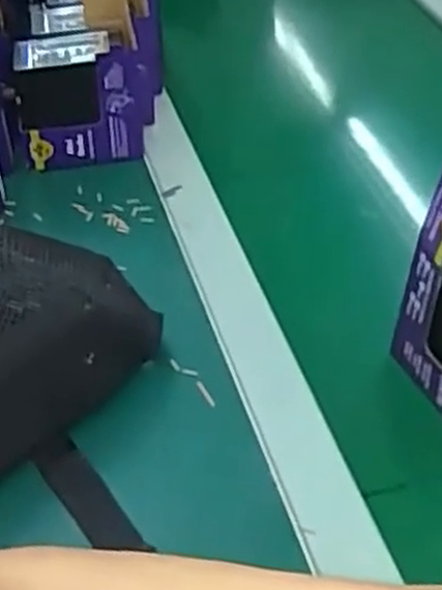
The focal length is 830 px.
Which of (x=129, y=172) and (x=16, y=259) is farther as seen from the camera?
(x=129, y=172)

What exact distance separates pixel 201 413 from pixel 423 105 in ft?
4.080

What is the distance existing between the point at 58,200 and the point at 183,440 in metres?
0.253

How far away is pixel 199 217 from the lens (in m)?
0.655

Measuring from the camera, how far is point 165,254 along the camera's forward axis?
622mm

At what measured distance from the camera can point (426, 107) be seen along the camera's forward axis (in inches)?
63.04

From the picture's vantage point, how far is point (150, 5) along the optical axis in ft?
2.304

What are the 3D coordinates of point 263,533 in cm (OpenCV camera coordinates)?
(2.3, 13.1, 45.9)

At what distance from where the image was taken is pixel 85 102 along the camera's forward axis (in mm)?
652

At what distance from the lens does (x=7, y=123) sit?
0.669 m

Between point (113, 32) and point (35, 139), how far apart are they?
0.106 m

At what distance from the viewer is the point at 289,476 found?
47.7 cm

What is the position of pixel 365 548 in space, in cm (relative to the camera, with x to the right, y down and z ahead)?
(7.7, 13.5, 44.8)

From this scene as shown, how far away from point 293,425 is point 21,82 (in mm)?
346

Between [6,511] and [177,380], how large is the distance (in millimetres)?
133

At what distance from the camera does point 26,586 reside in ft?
1.170

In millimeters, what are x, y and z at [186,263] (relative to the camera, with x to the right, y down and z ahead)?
(-26, -23, 612)

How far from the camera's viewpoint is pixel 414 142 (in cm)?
172.7

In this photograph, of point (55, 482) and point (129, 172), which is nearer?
point (55, 482)
